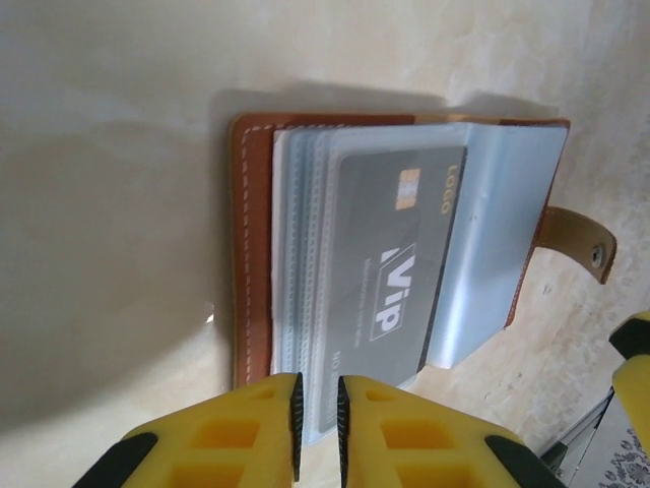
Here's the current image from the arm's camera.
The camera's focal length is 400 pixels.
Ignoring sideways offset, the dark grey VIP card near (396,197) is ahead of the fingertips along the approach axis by 1.4 inches.
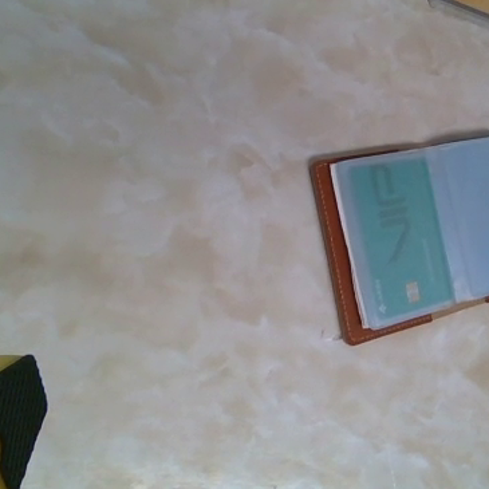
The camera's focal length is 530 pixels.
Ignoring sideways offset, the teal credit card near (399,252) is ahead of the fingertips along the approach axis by 7.3 inches.
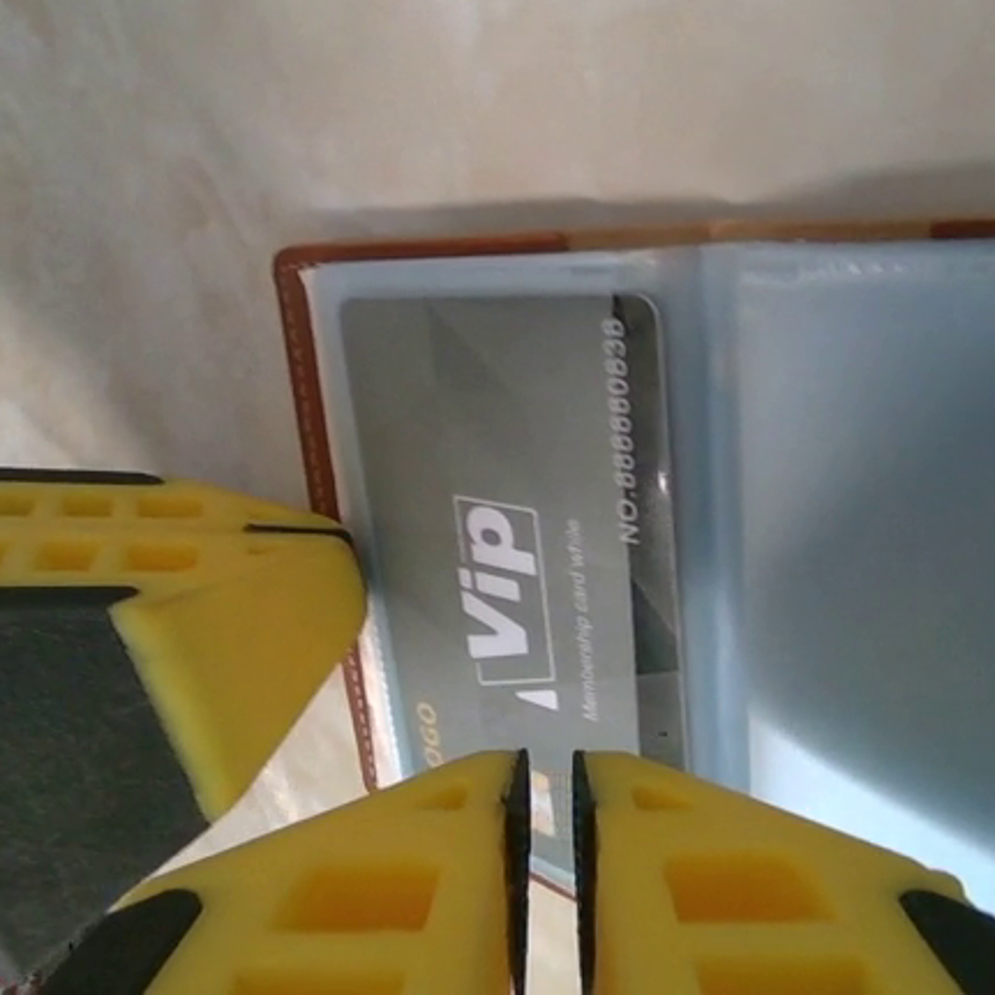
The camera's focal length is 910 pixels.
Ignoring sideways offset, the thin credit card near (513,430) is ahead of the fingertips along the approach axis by 1.4 inches.
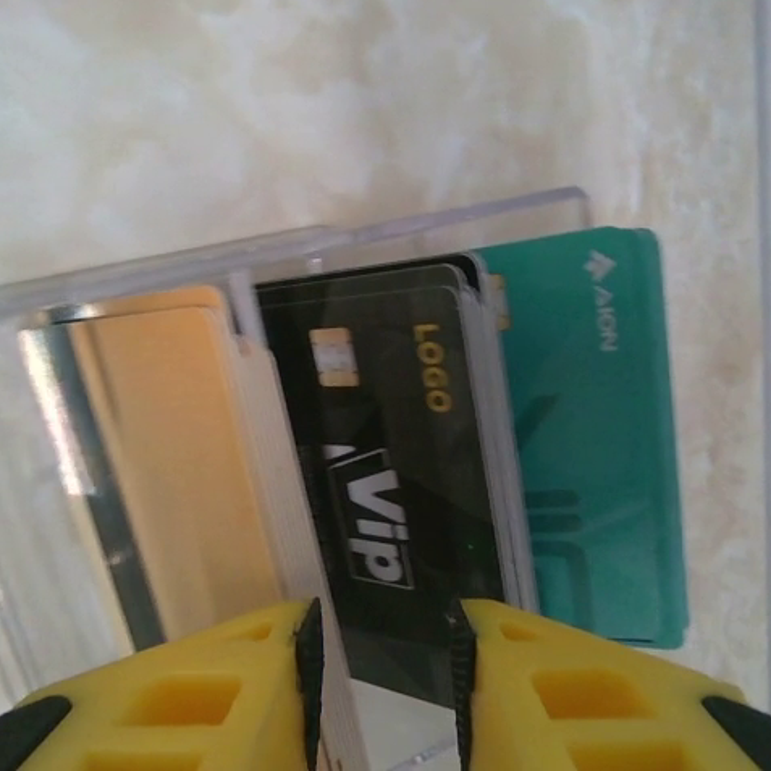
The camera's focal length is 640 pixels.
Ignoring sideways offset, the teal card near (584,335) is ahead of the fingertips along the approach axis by 1.6 inches.
